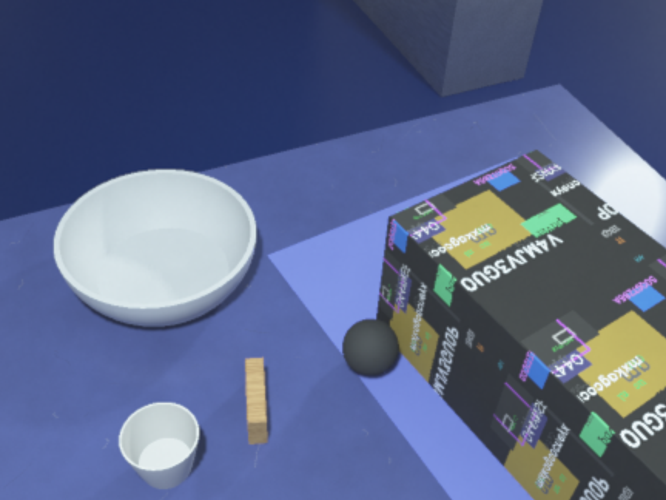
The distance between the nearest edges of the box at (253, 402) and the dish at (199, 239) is 51 mm.
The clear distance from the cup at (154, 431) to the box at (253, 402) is 31 mm.
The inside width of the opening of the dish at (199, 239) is 137 mm.
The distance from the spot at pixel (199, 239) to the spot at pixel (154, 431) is 187 mm.
